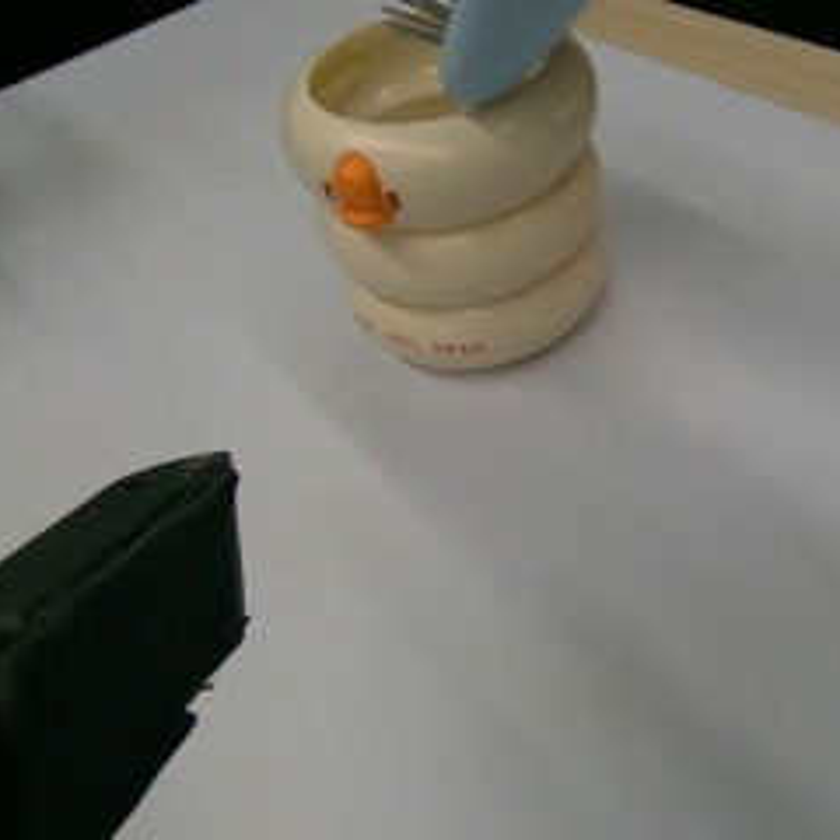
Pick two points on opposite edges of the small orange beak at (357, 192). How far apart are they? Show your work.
Actual size ~ 2.1 cm
Edges: (336, 164), (382, 225)
Apparent size = sqrt((382 - 336)**2 + (225 - 164)**2) = 76 px
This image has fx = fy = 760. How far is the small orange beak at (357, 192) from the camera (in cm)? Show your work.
Distance = focal length * actual size / apparent size = 760 * 2.1 / 76 = 21.0 cm
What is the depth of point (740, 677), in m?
0.205
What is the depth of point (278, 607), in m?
0.238
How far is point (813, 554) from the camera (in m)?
0.224
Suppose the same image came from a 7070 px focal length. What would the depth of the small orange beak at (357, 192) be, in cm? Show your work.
Distance = focal length * actual size / apparent size = 7070 * 2.1 / 76 = 195.4 cm
